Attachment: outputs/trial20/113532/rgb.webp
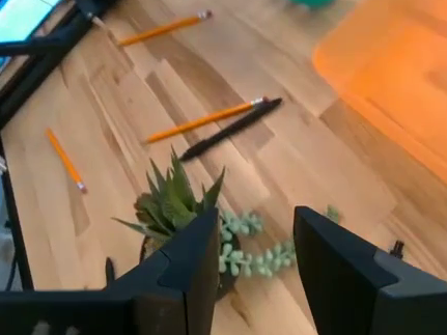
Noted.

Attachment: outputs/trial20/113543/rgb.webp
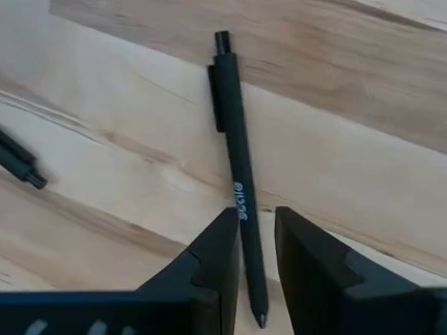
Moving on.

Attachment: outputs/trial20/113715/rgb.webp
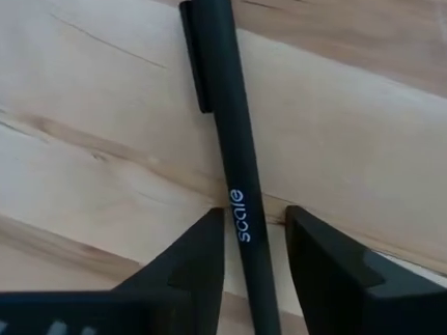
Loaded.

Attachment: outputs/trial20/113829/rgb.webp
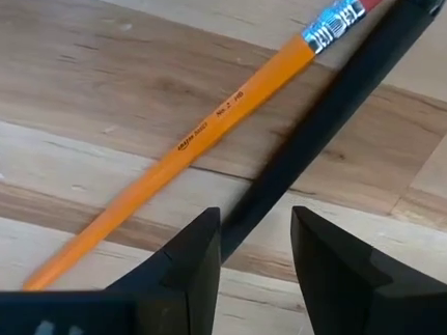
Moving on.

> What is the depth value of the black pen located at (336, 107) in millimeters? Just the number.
94
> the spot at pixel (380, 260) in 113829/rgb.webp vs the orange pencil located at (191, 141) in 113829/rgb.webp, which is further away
orange pencil located at (191, 141) in 113829/rgb.webp
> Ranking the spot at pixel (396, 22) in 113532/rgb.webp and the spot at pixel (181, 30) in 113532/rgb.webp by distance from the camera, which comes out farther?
spot at pixel (181, 30) in 113532/rgb.webp
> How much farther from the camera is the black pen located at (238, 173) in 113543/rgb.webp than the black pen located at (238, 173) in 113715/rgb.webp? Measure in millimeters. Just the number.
56
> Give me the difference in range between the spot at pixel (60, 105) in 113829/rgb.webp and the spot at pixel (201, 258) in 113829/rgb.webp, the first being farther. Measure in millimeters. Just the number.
33
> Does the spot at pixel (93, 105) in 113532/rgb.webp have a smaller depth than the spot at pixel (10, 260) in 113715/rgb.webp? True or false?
false
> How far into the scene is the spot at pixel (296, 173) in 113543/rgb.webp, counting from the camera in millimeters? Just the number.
160
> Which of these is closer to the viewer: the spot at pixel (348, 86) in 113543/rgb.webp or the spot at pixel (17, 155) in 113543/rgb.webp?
spot at pixel (348, 86) in 113543/rgb.webp
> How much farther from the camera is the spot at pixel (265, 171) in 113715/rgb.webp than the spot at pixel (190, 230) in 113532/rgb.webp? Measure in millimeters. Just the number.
23
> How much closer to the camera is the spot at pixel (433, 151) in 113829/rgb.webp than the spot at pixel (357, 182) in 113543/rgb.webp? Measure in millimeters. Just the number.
56
